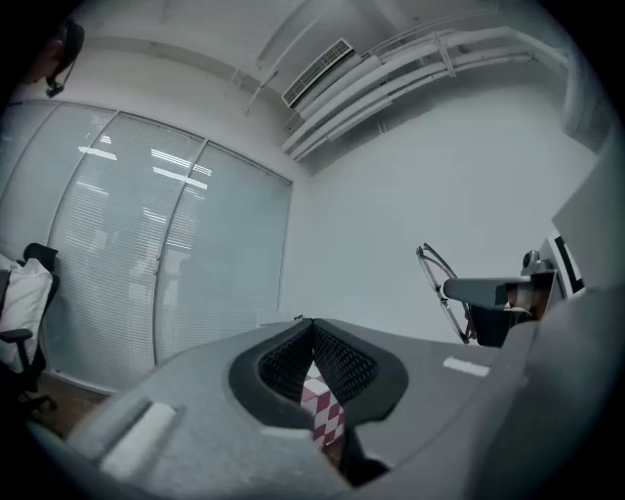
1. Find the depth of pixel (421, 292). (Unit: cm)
79.8cm
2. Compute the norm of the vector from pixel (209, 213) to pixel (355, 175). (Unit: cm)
144.3cm
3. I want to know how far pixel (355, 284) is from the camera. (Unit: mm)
1158mm
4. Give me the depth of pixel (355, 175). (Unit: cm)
140.5cm
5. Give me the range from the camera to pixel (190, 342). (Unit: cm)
85.2cm
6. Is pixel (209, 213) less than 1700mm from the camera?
yep
